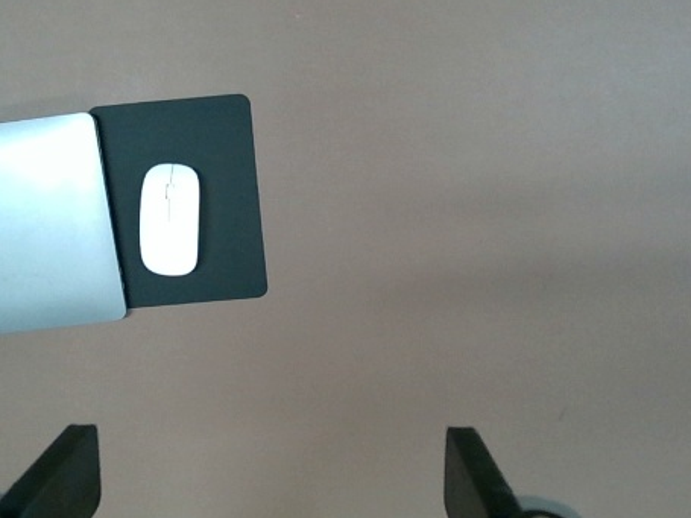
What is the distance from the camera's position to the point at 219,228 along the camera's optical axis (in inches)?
23.36

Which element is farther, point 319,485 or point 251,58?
point 319,485

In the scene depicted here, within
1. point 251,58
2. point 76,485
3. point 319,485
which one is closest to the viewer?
point 76,485

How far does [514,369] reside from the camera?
65.1cm

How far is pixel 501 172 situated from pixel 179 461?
46.0cm

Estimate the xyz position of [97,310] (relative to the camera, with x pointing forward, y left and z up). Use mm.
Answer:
(591, 254, -53)

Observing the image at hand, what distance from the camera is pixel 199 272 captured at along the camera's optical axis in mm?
600

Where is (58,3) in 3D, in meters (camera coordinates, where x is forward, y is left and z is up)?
(0.540, 0.278, 0.247)

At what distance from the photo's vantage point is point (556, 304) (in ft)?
2.102

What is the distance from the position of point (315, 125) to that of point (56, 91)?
257 millimetres

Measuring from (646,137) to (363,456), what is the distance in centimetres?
44.8

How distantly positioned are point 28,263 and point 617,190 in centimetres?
60.9

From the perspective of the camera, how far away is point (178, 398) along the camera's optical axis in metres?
0.625

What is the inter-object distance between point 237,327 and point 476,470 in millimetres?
507

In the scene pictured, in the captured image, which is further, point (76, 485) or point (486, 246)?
point (486, 246)

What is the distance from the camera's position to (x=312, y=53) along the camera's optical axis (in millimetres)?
571

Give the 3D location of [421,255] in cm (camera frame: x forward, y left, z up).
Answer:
(61.9, -7.8, 0.4)

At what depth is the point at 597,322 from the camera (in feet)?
2.128

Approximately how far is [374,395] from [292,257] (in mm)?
175

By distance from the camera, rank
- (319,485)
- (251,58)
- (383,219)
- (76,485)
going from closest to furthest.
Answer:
(76,485) < (251,58) < (383,219) < (319,485)

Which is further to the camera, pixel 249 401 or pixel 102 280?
pixel 249 401

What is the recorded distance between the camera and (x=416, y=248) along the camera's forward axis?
2.023 feet

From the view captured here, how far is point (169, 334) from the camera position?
61.1 centimetres
